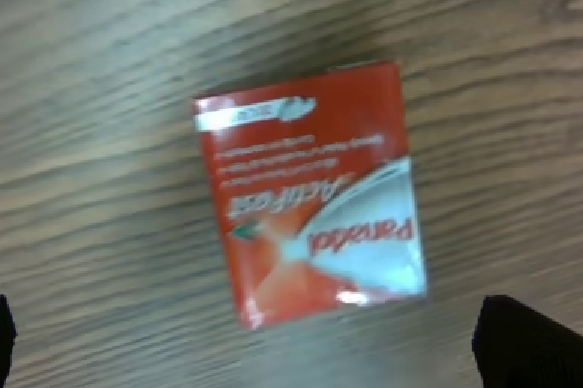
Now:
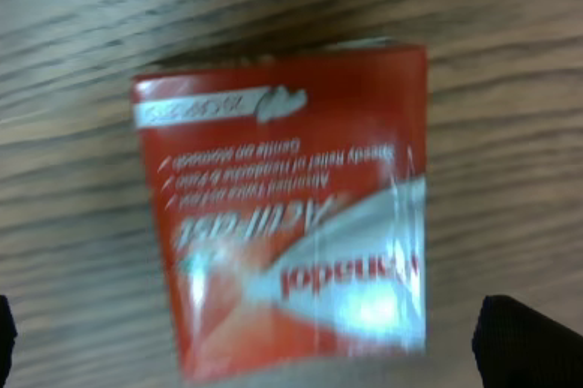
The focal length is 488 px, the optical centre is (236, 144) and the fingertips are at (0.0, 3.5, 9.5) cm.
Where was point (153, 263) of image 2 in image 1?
[213, 245]
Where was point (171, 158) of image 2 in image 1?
[222, 151]
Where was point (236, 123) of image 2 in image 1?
[266, 124]
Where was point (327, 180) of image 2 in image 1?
[336, 163]
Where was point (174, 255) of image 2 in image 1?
[228, 224]
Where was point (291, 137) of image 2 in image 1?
[306, 132]
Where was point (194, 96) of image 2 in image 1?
[236, 107]
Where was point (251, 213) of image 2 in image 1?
[282, 190]
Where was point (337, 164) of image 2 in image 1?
[342, 150]
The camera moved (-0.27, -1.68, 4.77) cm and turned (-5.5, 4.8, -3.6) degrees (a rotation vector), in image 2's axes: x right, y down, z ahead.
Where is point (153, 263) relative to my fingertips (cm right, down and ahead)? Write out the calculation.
Same point in image 1: (213, 245)
Lens distortion: small
With the camera's turn undone = (213, 245) rotated by (5.5, -4.8, 3.6) degrees = (168, 195)
Parallax in y = 195 - 263 = -68 px
Pixels from centre = 195 - 144 = 51 px
Depth = (focal length × move down - pixels from centre × move ahead) / parallax = (488 × (-1.68) - 51 × 4.77) / (-68) = (-819.84 - 243.27) / (-68) = -1063.11 / (-68) = 15.6 cm
Right of the camera = (x - centre x) × depth / focal length = (153 - 236) × 15.6 / 488 = -2.7 cm
Down from the camera = (y - centre y) × depth / focal length = (263 - 144) × 15.6 / 488 = 3.8 cm
Offset = (right, down, depth) - fingertips = (-2.7, 3.8, 15.6) - (0.0, 3.5, 9.5) = (-2.7, 0.3, 6.1) cm
If I closed now, would that point be between the fingertips? no
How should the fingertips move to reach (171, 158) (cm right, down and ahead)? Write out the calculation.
Same point in image 1: (222, 151)
Lens distortion: small
With the camera's turn undone = (222, 151) rotated by (5.5, -4.8, 3.6) degrees = (182, 102)
Parallax in y = 102 - 158 = -56 px
Pixels from centre = 102 - 144 = -42 px
Depth = (focal length × move down - pixels from centre × move ahead) / parallax = (488 × (-1.68) - (-42) × 4.77) / (-56) = (-819.84 - (-200.34)) / (-56) = -619.5 / (-56) = 11.1 cm
Right of the camera = (x - centre x) × depth / focal length = (171 - 236) × 11.1 / 488 = -1.5 cm
Down from the camera = (y - centre y) × depth / focal length = (158 - 144) × 11.1 / 488 = 0.3 cm
Offset = (right, down, depth) - fingertips = (-1.5, 0.3, 11.1) - (0.0, 3.5, 9.5) = (-1.5, -3.2, 1.6) cm
If I closed now, would that point be between the fingertips? no
